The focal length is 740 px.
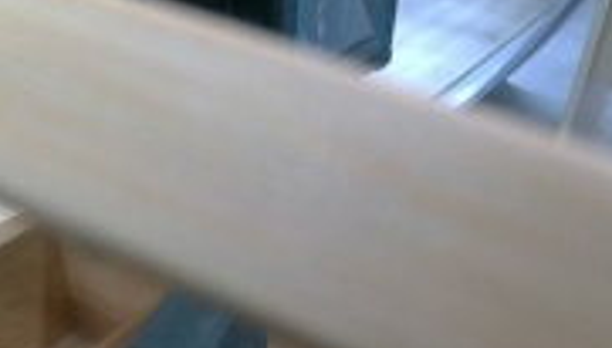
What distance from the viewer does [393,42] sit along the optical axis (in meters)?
2.515

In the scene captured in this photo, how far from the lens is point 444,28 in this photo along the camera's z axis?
2.660 meters

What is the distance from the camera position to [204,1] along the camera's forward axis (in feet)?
5.048

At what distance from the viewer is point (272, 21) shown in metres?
1.534

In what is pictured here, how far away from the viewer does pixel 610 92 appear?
61.82 inches

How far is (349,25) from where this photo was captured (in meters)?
2.081
